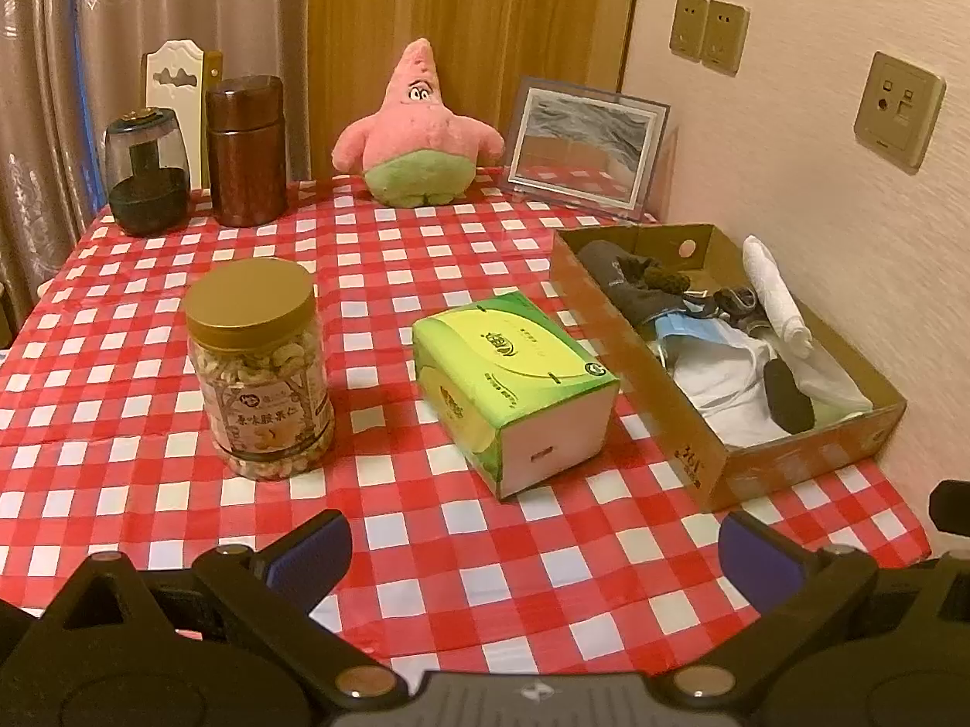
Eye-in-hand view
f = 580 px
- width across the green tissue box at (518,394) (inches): 4.4
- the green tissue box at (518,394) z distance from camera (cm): 36.5
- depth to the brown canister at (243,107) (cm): 60.3
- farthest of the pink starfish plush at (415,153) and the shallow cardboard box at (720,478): pink starfish plush
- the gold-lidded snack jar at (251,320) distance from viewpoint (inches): 12.8
